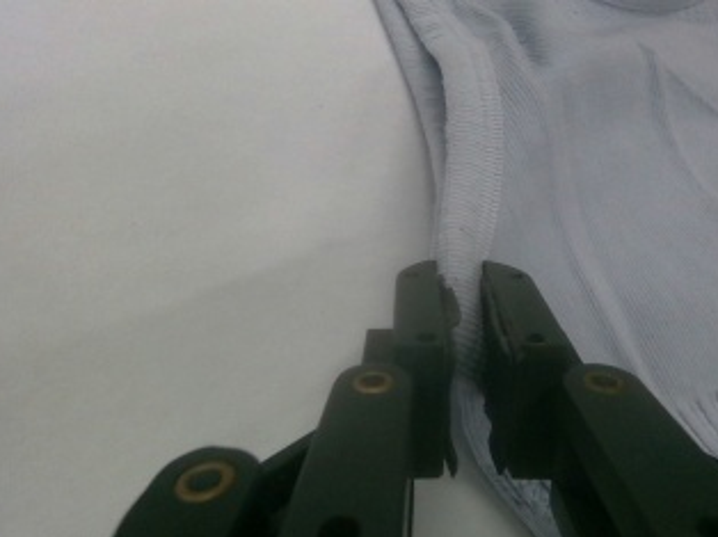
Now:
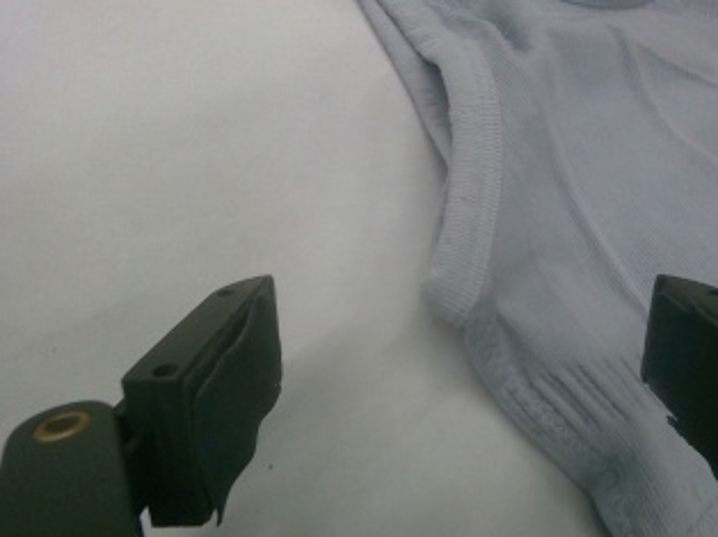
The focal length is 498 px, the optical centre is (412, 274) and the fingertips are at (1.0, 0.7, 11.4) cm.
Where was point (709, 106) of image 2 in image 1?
out of view
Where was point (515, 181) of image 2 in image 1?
[511, 217]
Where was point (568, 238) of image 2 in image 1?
[563, 287]
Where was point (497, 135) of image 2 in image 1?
[498, 161]
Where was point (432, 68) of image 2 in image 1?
[435, 66]
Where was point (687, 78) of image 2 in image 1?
[710, 115]
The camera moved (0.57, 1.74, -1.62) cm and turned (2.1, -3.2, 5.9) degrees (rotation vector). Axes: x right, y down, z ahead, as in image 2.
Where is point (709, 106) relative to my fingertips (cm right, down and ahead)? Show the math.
Same point in image 1: out of view, so can't triangulate
Depth by eye ~ 17.7 cm
Right of the camera ~ 10.7 cm
Down from the camera ~ -6.1 cm
From the fingertips = (right, down, depth) - fingertips = (10.7, -6.1, 17.7) - (1.0, 0.7, 11.4) = (9.7, -6.8, 6.3) cm
Between the fingers? no
